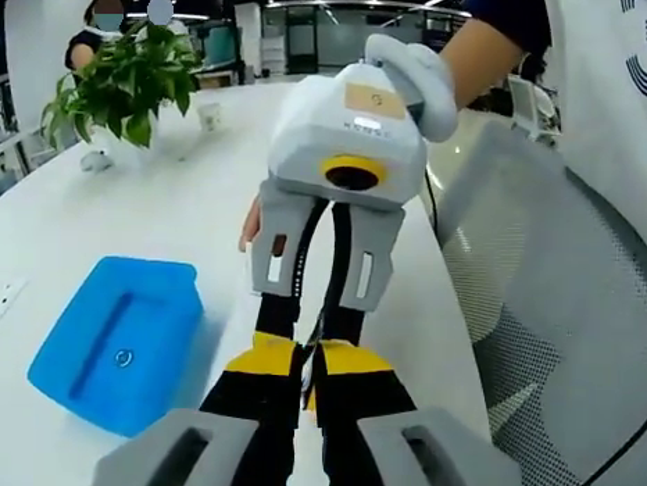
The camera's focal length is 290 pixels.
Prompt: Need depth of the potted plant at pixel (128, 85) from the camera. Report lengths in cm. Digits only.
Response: 37.7

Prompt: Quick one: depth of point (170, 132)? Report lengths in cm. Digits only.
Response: 77.7

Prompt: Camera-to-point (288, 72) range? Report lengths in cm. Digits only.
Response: 543.3

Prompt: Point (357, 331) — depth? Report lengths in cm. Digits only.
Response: 16.1

